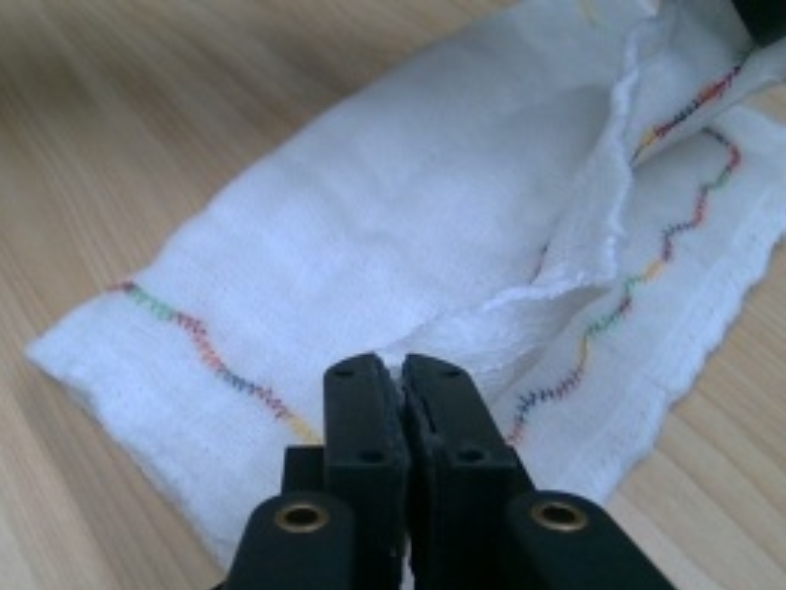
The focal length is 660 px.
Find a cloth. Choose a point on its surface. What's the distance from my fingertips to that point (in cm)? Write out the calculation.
Where the fingertips would meet: pixel (389, 401), depth ≈ 11.2 cm
Cloth: pixel (518, 219), depth ≈ 21.1 cm
Ahead = object depth - fingertip depth = 21.1 - 11.2 = 9.9 cm
Right of the fingertips ≈ 4.9 cm
Down from the fingertips ≈ -5.3 cm
Straight-line distance = √(ahead² + right² + down²) = √(9.9² + 4.9² + (-5.3)²) = 12.3 cm
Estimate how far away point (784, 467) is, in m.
0.18
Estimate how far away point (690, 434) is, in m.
0.19
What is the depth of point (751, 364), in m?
0.20
